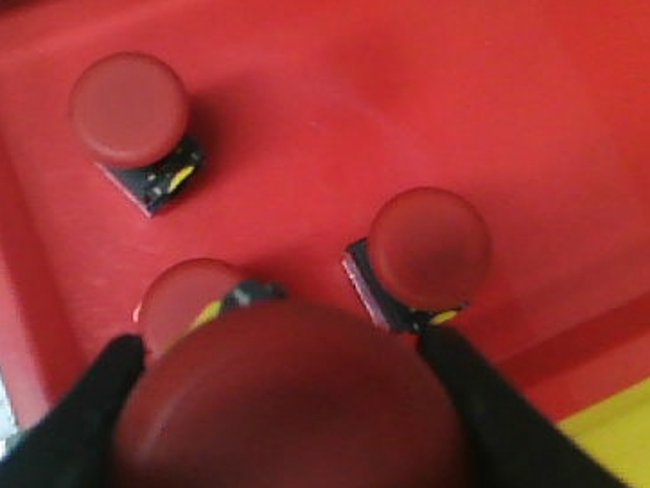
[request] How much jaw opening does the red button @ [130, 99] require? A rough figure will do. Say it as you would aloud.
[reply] four centimetres
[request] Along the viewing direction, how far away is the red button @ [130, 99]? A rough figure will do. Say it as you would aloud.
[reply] twenty-eight centimetres
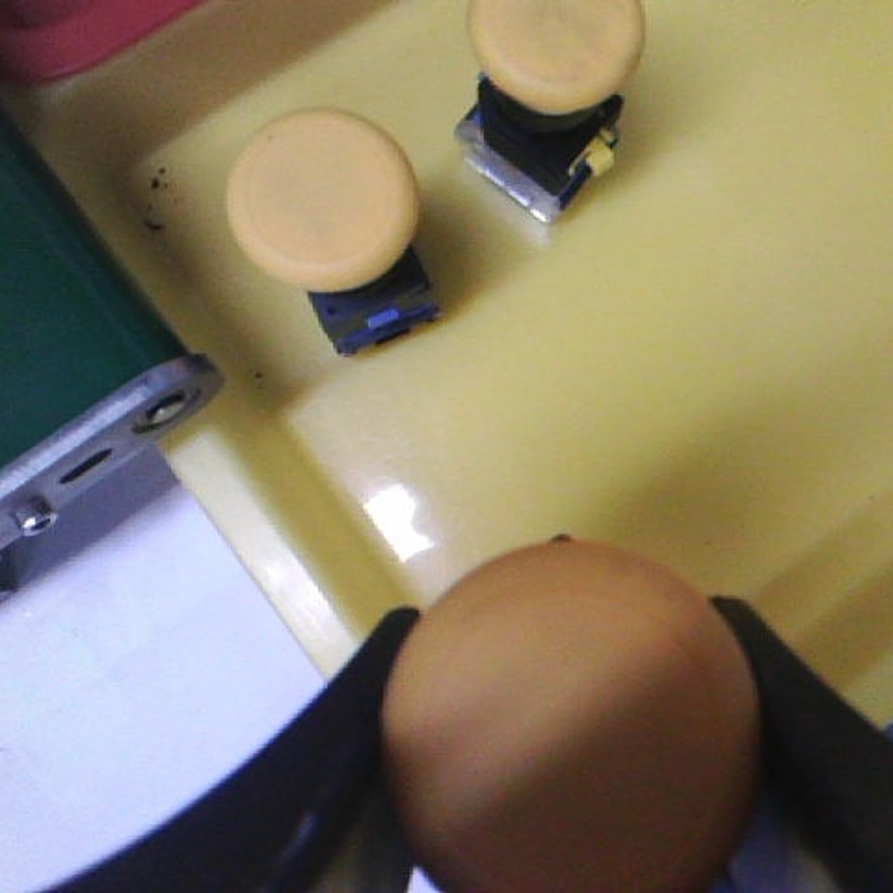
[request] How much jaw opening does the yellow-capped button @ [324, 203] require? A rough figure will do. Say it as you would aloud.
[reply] four centimetres
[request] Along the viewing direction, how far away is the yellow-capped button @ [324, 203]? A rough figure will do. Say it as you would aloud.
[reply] eighteen centimetres
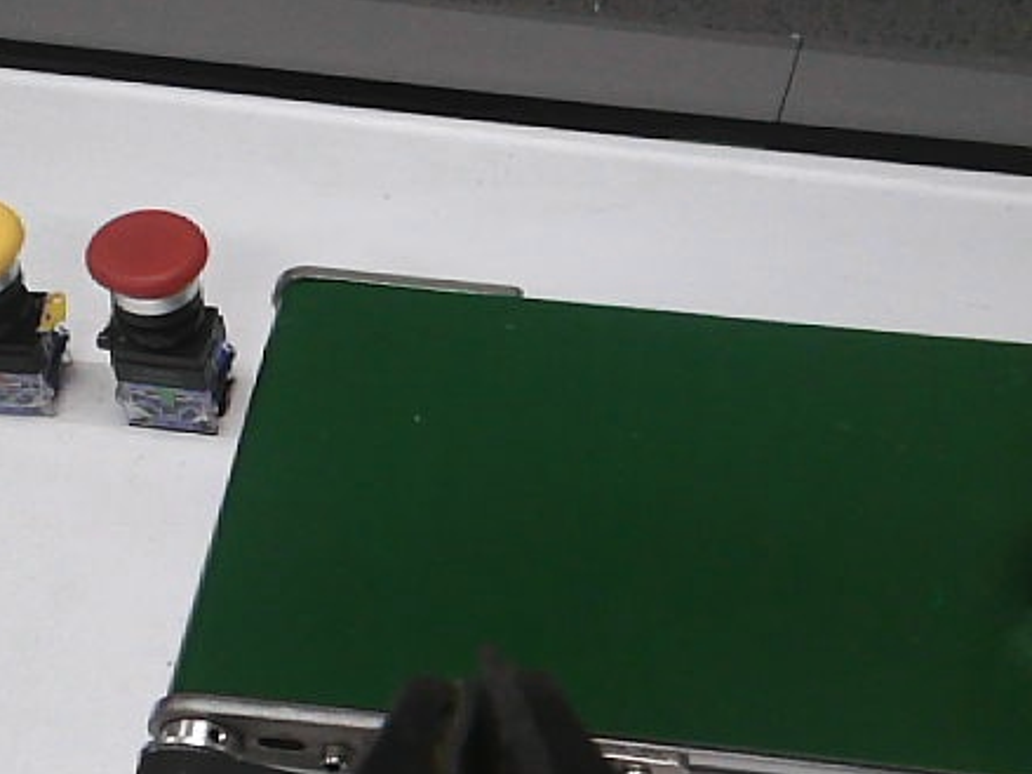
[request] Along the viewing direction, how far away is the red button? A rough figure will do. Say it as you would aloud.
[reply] thirty-seven centimetres
